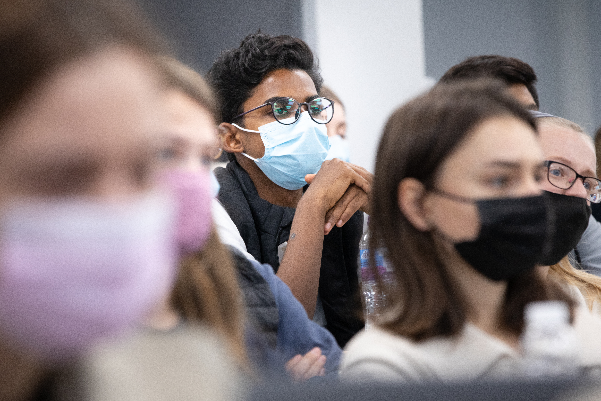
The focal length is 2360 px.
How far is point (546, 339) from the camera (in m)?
3.20
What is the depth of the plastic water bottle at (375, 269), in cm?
416.6
